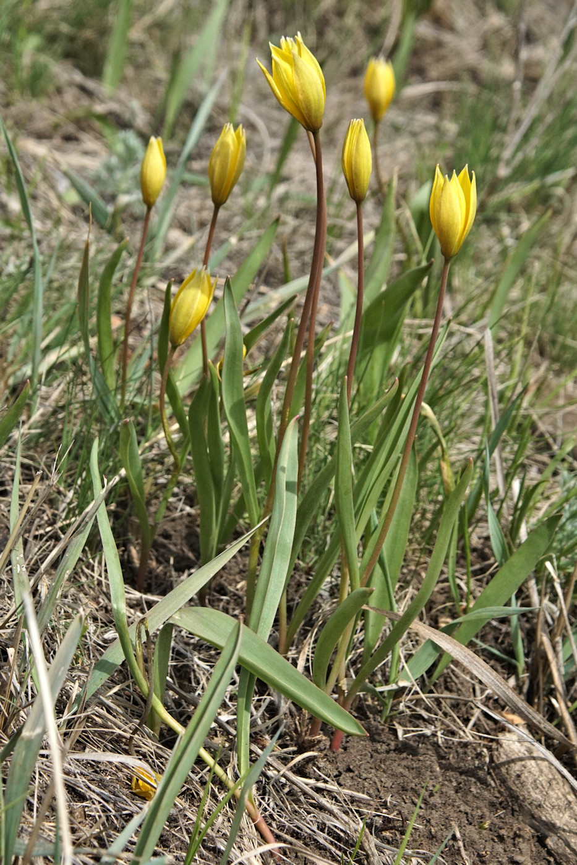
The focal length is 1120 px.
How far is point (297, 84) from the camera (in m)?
0.35
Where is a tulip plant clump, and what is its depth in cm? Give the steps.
Pixel: (284, 456)
Opposite edges: (266, 838), (315, 57)
Size in the image = √((315 - 266)² + (838 - 57)²) = 783 px
Physical size ≈ 28.7 cm
Depth = focal length · physical size / size in the image = 1120 · 28.7 / 783 = 41.1 cm
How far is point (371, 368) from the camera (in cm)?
51.1
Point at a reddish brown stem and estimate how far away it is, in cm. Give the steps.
Pixel: (304, 314)
Opposite edges: (265, 514), (317, 132)
Size in the image = √((317 - 265)² + (514 - 132)²) = 386 px
Physical size ≈ 13.1 cm
Depth = focal length · physical size / size in the image = 1120 · 13.1 / 386 = 38.0 cm
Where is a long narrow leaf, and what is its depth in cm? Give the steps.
Pixel: (426, 581)
Opposite edges: (352, 697), (471, 462)
Size in the image = √((471 - 352)² + (697 - 462)²) = 263 px
Physical size ≈ 9.2 cm
Depth = focal length · physical size / size in the image = 1120 · 9.2 / 263 = 39.2 cm
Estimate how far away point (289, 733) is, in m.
0.42
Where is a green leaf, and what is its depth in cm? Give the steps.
Pixel: (270, 576)
Opposite edges: (242, 771), (294, 421)
Size in the image = √((294 - 242)² + (771 - 421)²) = 354 px
Physical size ≈ 12.2 cm
Depth = focal length · physical size / size in the image = 1120 · 12.2 / 354 = 38.6 cm
